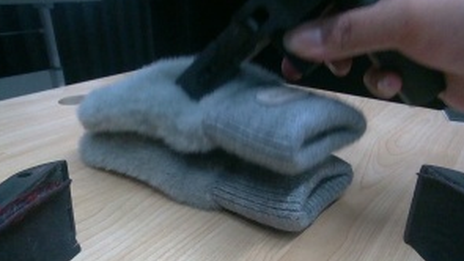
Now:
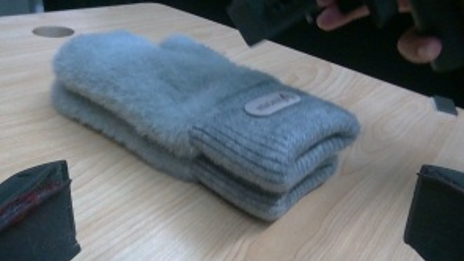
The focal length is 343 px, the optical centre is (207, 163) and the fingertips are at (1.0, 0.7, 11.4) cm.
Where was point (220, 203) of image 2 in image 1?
[246, 225]
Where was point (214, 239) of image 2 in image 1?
[243, 258]
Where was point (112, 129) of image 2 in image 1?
[136, 171]
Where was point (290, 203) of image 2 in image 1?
[312, 214]
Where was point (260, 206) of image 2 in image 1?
[282, 215]
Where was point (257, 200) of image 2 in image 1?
[278, 209]
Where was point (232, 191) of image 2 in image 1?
[253, 206]
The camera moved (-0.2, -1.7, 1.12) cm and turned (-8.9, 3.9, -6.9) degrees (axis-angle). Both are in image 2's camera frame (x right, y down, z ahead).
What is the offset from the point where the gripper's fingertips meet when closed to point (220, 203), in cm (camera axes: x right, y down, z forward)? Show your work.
In image 1: (246, 225)
Lens distortion: small
Without the rotation = (246, 225) rotated by (8.9, -3.9, 6.9) degrees = (218, 174)
Shift in y = 174 - 203 = -29 px
Pixels from centre = 174 - 163 = 11 px
Depth = (focal length * move down - pixels from centre * move ahead) / shift = (343 * (-1.7) - 11 * 1.12) / (-29) = (-583.1 - 12.32) / (-29) = -595.42 / (-29) = 20.5 cm
Right of the camera = (x - centre x) * depth / focal length = (220 - 207) * 20.5 / 343 = 0.8 cm
Down from the camera = (y - centre y) * depth / focal length = (203 - 163) * 20.5 / 343 = 2.4 cm
From the fingertips = (right, down, depth) - fingertips = (0.8, 2.4, 20.5) - (1.0, 0.7, 11.4) = (-0.2, 1.7, 9.1) cm
Would the fingertips close on that exact spot? no
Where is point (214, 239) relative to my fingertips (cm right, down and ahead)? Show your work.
In image 1: (243, 258)
Lens distortion: small
Without the rotation = (243, 258) rotated by (8.9, -3.9, 6.9) degrees = (211, 205)
Shift in y = 205 - 239 = -34 px
Pixels from centre = 205 - 163 = 42 px
Depth = (focal length * move down - pixels from centre * move ahead) / shift = (343 * (-1.7) - 42 * 1.12) / (-34) = (-583.1 - 47.04) / (-34) = -630.14 / (-34) = 18.5 cm
Right of the camera = (x - centre x) * depth / focal length = (214 - 207) * 18.5 / 343 = 0.4 cm
Down from the camera = (y - centre y) * depth / focal length = (239 - 163) * 18.5 / 343 = 4.1 cm
From the fingertips = (right, down, depth) - fingertips = (0.4, 4.1, 18.5) - (1.0, 0.7, 11.4) = (-0.6, 3.4, 7.1) cm
Would the fingertips close on that exact spot? no
